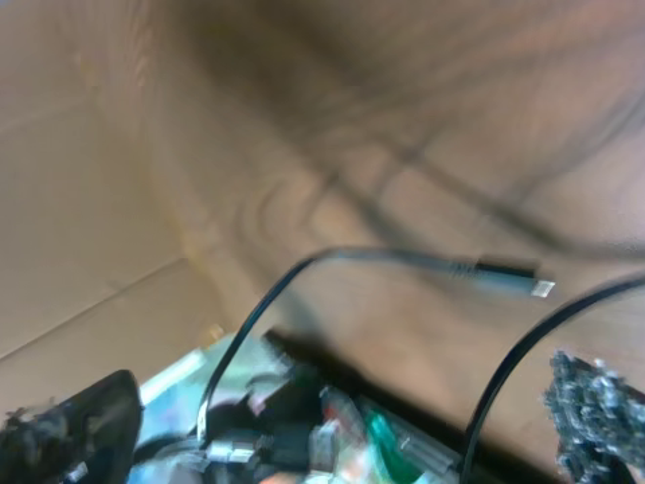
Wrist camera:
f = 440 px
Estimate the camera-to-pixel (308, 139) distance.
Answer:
~26.8 centimetres
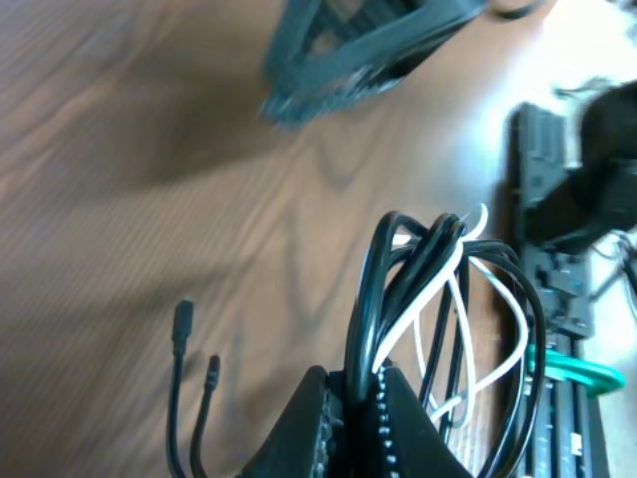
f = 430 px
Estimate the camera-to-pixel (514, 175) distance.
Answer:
~45.3 centimetres
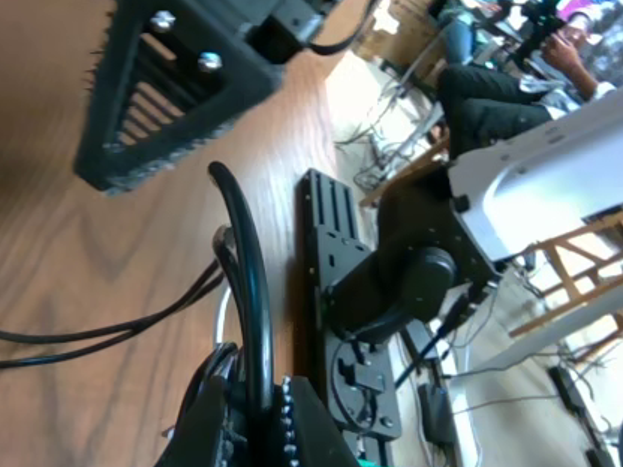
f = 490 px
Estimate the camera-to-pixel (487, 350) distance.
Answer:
~222.5 centimetres
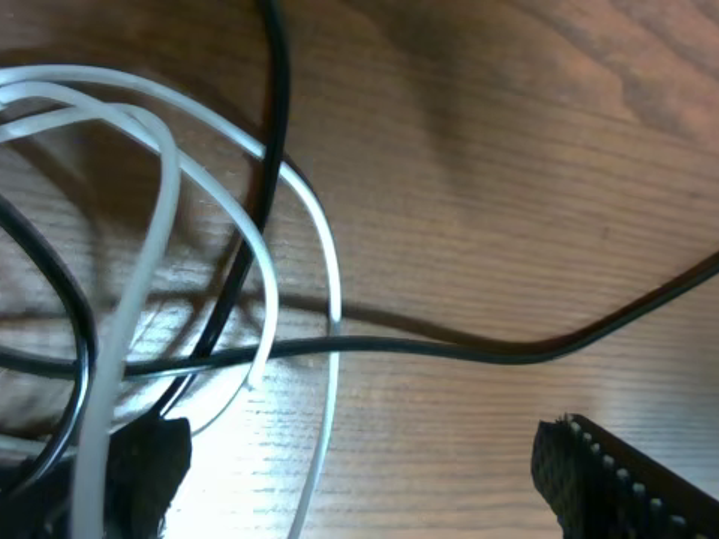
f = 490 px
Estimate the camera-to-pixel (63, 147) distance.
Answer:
~10.7 centimetres
